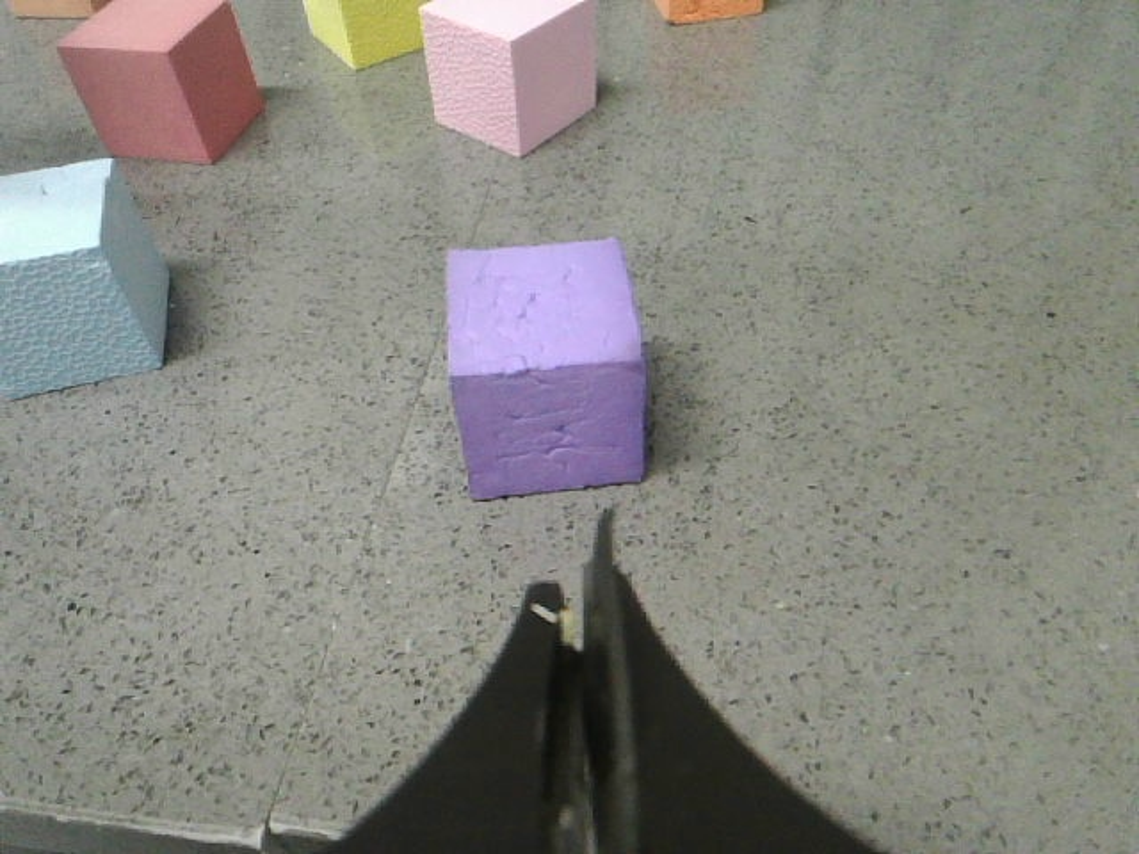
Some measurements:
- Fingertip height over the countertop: 129 millimetres
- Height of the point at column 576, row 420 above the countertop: 35 millimetres
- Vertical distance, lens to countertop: 236 millimetres
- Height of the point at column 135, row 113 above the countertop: 26 millimetres
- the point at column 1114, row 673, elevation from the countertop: 0 millimetres
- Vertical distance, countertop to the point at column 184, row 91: 39 millimetres
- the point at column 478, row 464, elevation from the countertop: 20 millimetres
